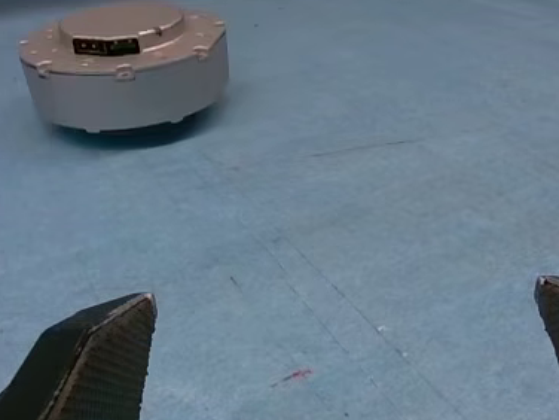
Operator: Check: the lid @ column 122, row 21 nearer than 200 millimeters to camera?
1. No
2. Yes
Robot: 1
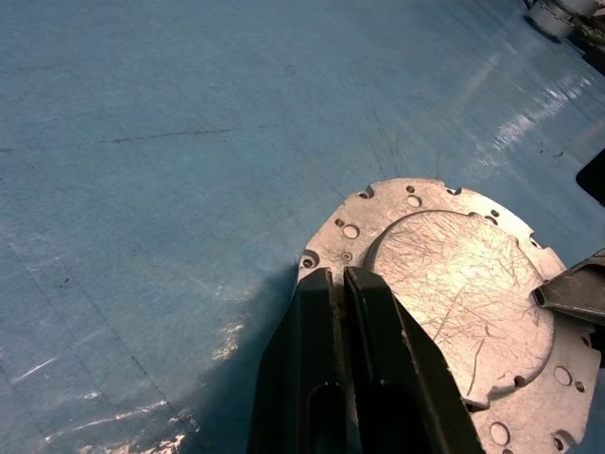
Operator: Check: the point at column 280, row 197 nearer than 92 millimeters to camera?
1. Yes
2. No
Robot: 2
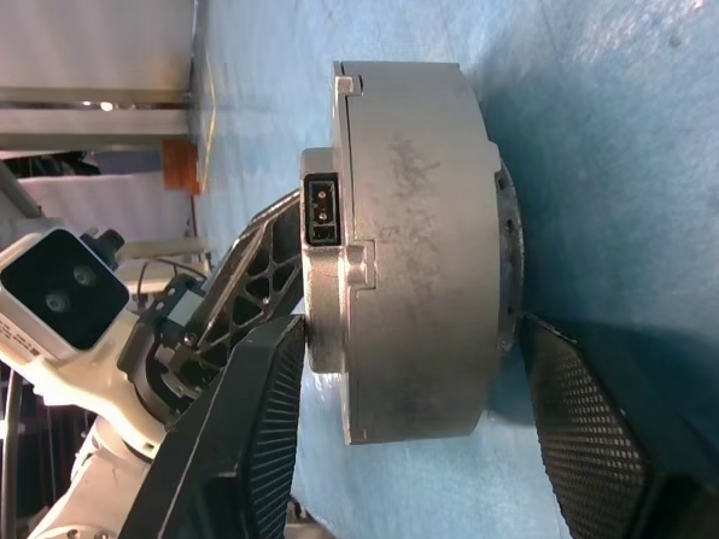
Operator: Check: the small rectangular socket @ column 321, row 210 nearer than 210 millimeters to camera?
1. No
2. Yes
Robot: 2
